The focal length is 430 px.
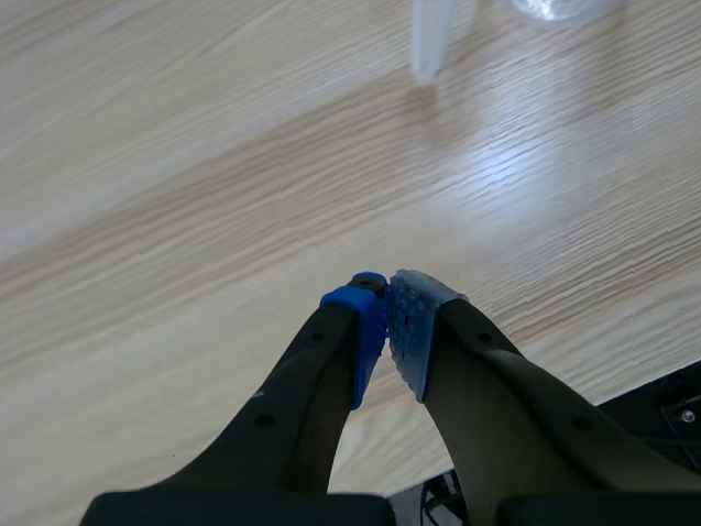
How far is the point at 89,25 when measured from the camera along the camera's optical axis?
30.8 centimetres

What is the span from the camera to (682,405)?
1.172 ft

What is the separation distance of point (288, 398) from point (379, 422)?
0.437 feet

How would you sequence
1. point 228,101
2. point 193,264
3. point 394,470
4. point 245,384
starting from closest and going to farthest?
point 394,470, point 245,384, point 193,264, point 228,101

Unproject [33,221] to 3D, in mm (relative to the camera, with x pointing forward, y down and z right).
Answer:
(269, -26, -197)

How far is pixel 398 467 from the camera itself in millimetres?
190

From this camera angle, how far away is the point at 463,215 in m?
0.217

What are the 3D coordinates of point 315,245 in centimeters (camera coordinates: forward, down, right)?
(22.7, -0.9, -1.8)

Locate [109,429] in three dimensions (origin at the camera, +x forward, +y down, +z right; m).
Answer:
(0.221, 0.086, -0.125)

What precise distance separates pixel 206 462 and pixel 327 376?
0.098 feet

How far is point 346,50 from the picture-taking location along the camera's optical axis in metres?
0.259

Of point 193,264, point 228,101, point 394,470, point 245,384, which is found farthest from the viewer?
point 228,101

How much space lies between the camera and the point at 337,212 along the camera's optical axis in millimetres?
230

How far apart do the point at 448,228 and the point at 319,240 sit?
66 mm

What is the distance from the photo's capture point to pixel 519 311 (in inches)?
7.81

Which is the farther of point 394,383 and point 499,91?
point 499,91

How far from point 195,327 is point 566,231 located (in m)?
0.192

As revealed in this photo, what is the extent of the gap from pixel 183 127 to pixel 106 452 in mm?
188

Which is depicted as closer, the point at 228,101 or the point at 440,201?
the point at 440,201

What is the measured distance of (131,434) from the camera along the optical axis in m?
0.218

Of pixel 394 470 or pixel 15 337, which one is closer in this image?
pixel 394 470

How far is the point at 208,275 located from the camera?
0.771ft

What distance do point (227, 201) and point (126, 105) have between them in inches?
4.24
